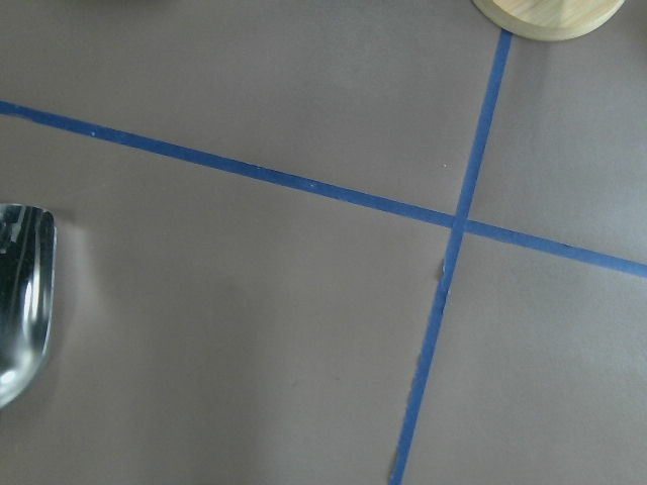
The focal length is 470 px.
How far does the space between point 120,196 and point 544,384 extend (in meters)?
0.356

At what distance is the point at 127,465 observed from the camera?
34.8cm

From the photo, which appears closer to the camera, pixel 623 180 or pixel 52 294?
pixel 52 294

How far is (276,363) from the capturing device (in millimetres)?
355

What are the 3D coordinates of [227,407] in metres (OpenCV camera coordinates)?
(-0.073, 0.126, 0.352)

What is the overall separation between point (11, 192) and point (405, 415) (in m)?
0.342

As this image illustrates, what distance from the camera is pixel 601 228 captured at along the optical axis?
0.369 meters

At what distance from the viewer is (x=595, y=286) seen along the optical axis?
36.8cm

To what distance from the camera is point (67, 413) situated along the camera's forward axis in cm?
34.6

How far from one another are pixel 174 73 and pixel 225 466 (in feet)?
0.984

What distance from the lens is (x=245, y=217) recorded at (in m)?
0.356

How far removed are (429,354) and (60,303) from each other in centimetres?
28.1

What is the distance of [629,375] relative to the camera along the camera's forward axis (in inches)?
14.49

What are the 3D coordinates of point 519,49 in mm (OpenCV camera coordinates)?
(154, -152, 369)

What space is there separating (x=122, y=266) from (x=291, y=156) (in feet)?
0.498

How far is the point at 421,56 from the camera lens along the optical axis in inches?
14.36

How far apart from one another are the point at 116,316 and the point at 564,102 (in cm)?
38.4

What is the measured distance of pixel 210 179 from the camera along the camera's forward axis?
35.5cm

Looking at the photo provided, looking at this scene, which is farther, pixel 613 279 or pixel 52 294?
pixel 613 279

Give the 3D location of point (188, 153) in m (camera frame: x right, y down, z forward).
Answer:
(-0.103, -0.067, 0.354)
